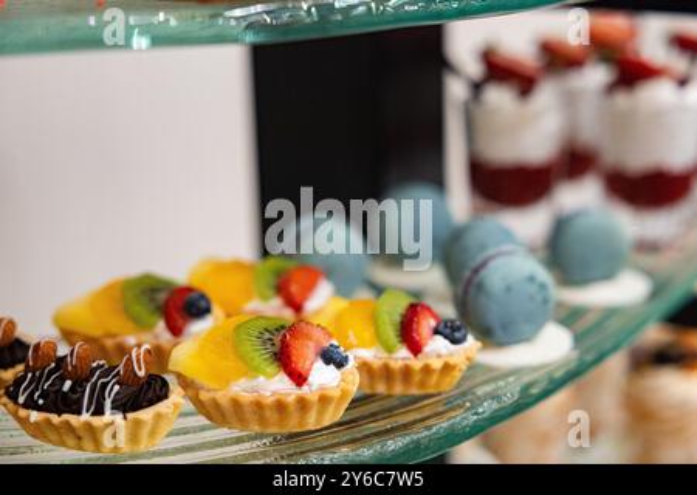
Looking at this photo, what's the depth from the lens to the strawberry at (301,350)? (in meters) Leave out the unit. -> 0.663
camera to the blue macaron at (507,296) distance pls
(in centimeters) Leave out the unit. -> 76.6
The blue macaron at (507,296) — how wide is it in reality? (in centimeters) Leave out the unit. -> 3.8
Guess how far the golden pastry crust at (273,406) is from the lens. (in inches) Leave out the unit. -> 26.2
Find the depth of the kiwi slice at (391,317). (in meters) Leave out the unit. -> 0.712
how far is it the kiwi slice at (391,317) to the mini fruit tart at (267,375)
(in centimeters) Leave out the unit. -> 6.6
